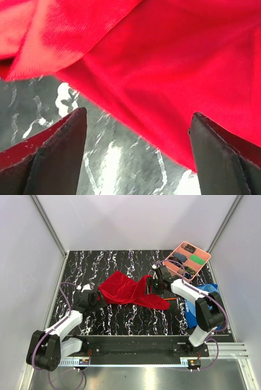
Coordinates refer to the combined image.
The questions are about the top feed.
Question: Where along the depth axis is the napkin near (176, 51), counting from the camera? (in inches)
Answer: 7.7 in.

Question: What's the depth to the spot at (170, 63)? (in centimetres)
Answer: 19.9 cm.

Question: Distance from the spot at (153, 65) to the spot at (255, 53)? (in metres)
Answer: 0.072 m.

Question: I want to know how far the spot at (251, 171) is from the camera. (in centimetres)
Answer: 6.9 cm.

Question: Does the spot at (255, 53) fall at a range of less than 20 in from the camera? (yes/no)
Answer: Yes.

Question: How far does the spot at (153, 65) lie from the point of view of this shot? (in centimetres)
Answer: 20.3 cm.

